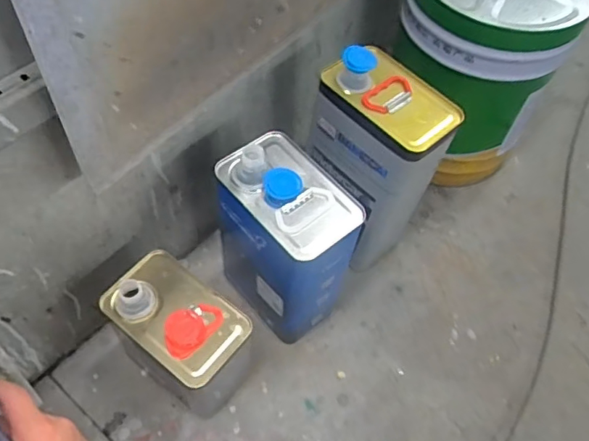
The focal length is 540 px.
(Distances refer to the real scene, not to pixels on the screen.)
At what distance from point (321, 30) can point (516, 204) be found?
1.570 feet

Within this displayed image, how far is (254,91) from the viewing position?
775 millimetres

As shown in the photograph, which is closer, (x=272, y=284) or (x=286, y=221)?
(x=286, y=221)

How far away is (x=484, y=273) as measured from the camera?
2.980 feet

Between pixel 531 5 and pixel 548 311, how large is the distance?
46.8 centimetres

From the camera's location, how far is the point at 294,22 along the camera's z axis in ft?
2.23

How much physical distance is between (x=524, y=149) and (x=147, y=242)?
0.73m

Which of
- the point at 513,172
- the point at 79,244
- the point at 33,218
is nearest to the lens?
the point at 33,218

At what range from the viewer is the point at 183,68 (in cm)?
55.2

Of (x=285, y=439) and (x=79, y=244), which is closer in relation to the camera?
(x=79, y=244)

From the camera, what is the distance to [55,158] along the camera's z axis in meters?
0.54

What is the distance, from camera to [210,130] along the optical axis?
0.73m

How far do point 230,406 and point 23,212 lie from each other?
38.2cm

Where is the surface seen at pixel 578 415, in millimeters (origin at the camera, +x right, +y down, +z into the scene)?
(411, 283, 780)

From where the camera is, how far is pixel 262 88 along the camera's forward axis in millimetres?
785

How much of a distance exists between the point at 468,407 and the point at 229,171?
481mm

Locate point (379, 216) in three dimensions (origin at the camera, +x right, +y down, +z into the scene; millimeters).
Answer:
(121, -6, 764)

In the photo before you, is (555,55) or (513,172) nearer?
(555,55)

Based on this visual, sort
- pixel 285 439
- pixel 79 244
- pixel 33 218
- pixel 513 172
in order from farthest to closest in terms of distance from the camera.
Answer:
pixel 513 172
pixel 285 439
pixel 79 244
pixel 33 218

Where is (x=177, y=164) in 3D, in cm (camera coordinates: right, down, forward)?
(-15.7, -7.5, 72.2)

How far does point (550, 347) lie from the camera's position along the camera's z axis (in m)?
0.85

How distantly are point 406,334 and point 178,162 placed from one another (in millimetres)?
424

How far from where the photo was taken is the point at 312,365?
0.79m
